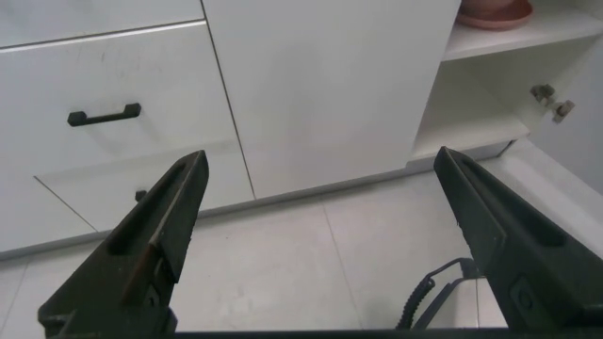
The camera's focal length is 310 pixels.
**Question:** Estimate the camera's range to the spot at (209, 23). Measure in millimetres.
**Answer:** Approximately 402 millimetres.

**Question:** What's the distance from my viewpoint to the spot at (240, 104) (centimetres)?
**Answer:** Close to 51.0 centimetres.

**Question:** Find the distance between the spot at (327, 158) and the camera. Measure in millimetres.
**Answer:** 674 millimetres.

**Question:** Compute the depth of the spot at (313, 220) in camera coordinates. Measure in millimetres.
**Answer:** Looks like 806 millimetres.

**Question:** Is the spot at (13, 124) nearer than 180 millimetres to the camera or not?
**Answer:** no

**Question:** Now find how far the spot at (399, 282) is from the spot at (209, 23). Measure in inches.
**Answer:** Somewhere around 25.1 inches.

